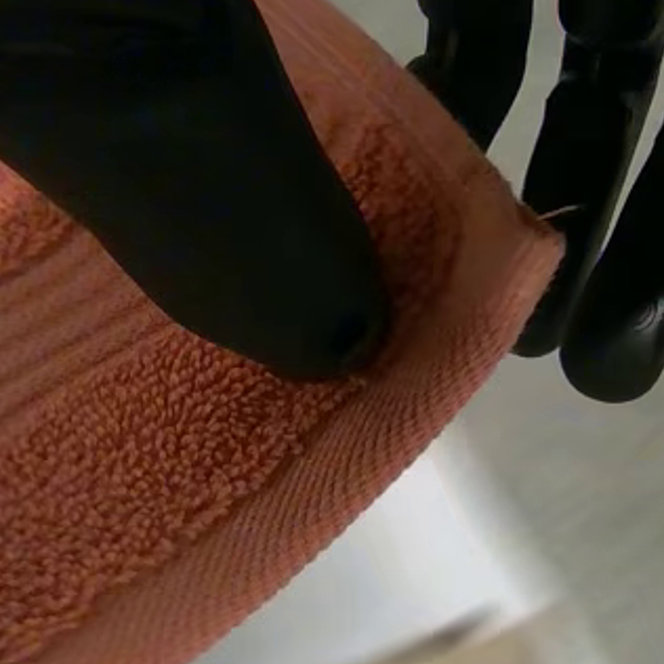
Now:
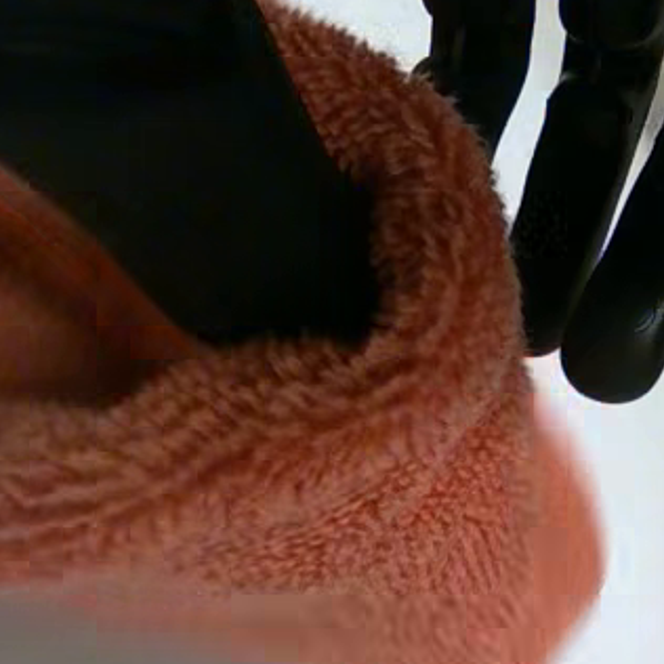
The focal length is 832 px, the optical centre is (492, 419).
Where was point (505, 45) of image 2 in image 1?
on the gripper
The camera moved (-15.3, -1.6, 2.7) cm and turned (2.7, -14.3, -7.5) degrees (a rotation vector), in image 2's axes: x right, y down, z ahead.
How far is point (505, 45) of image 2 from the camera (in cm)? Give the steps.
In image 1: it moves with the camera, so can't triangulate
Depth ~ 13.2 cm
